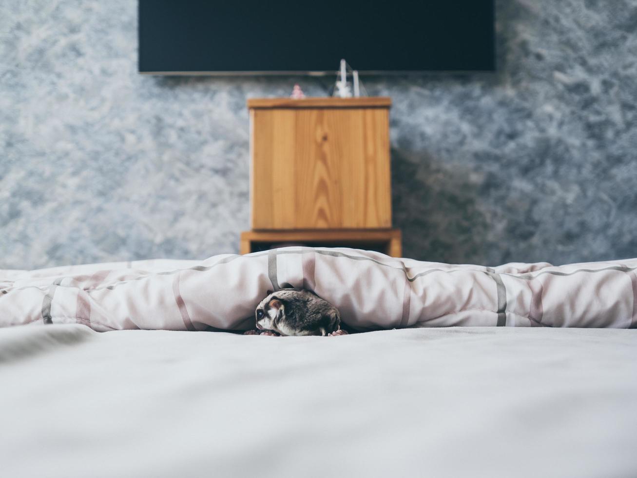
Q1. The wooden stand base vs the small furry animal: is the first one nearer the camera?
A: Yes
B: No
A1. B

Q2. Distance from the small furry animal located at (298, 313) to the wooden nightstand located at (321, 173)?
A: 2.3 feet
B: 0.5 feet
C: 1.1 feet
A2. A

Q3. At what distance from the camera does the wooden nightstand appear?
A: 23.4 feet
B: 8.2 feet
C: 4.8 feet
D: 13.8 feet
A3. C

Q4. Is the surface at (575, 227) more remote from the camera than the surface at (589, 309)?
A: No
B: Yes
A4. B

